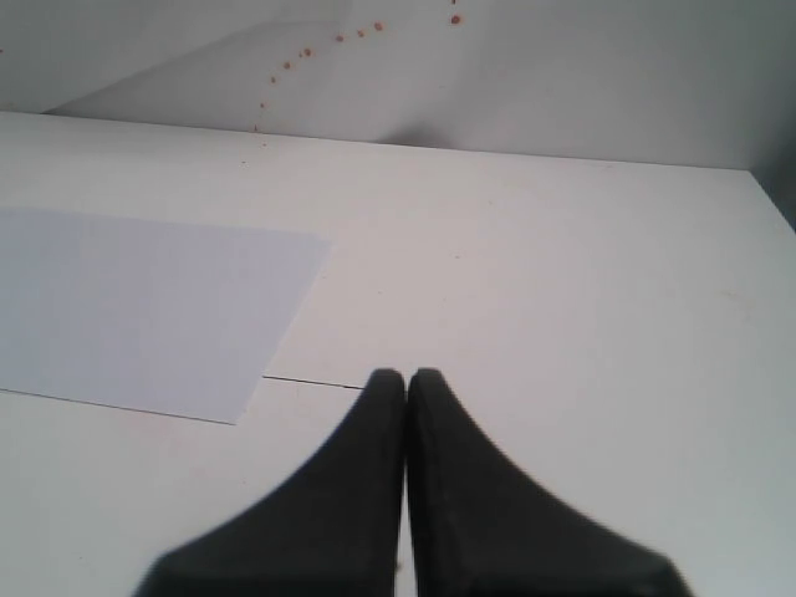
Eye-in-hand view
Give the horizontal offset in the image from the fingertips to the paper near x=128, y=314. Reply in plain English.
Answer: 18.3 cm left or so.
Measured only along the gripper's pointing direction, how far away from the fingertips is the paper near x=128, y=314? Reply in plain English.
Answer: The paper near x=128, y=314 is 29.0 cm ahead.
